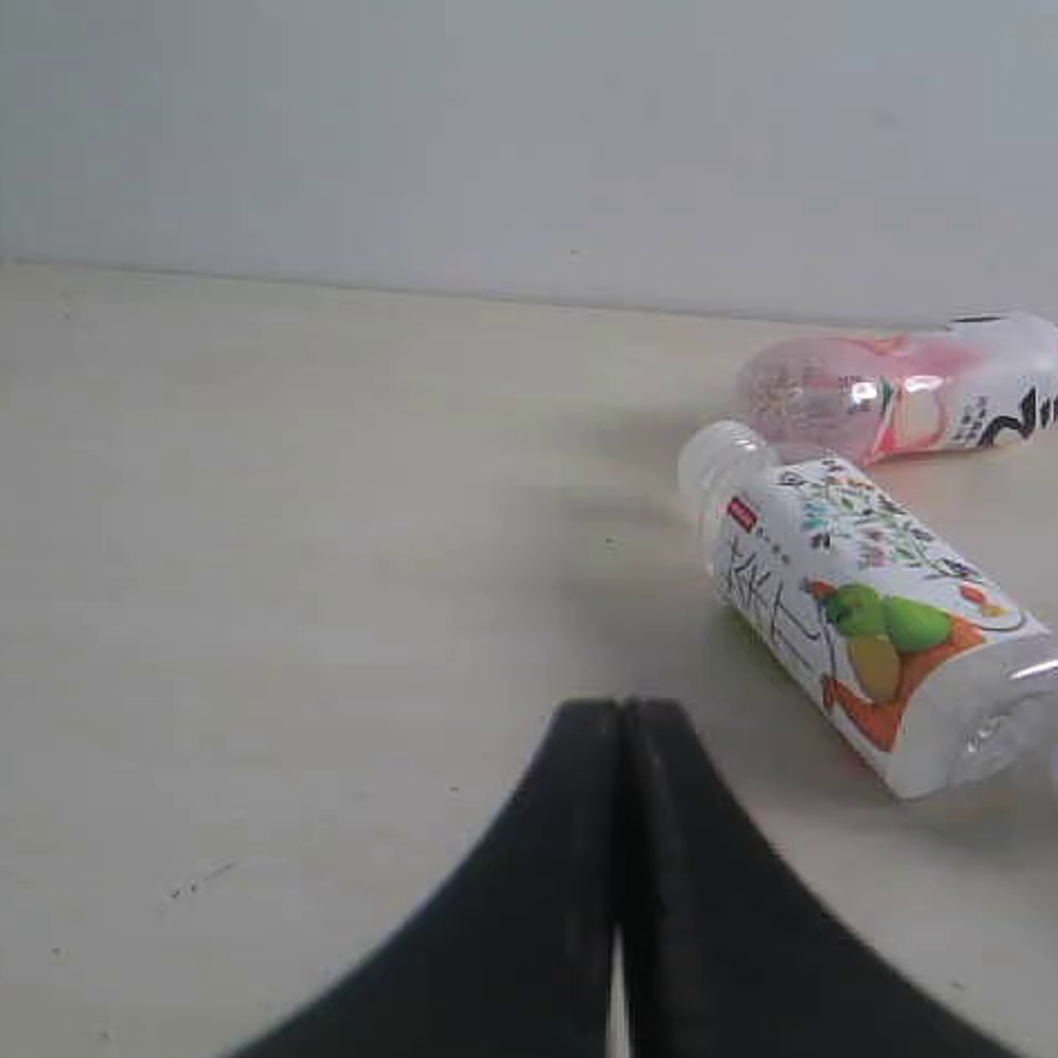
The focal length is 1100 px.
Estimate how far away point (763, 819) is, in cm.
34.8
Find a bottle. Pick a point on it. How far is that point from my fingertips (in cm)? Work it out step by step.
Where the fingertips would meet: pixel (635, 780), depth ~ 12.0 cm
Bottle: pixel (929, 669), depth ~ 33.0 cm
Forward = object depth - fingertip depth = 33.0 - 12.0 = 21.0 cm
Right of the fingertips ~ 9.1 cm
Down from the fingertips ~ 2.3 cm
Total distance = sqrt(forward**2 + right**2 + down**2) = sqrt(21.0**2 + 9.1**2 + 2.3**2) = 23.0 cm
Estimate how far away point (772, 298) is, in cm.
69.7
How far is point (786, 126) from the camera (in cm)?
63.8
